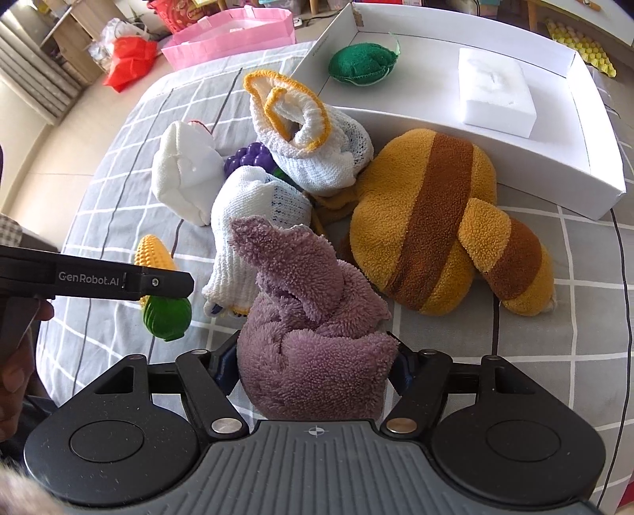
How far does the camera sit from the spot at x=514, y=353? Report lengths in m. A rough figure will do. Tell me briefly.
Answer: Roughly 0.17 m.
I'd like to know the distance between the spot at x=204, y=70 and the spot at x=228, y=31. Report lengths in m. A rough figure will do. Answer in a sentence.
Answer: The distance is about 0.14 m.
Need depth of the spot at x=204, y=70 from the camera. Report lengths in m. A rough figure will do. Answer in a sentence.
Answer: The camera is 0.37 m from the spot at x=204, y=70.
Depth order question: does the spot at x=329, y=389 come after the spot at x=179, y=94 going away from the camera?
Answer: No.
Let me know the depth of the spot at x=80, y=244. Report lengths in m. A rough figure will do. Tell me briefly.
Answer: 0.32 m.
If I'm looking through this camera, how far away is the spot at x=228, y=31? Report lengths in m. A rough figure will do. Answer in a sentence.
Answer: It's about 0.41 m away.
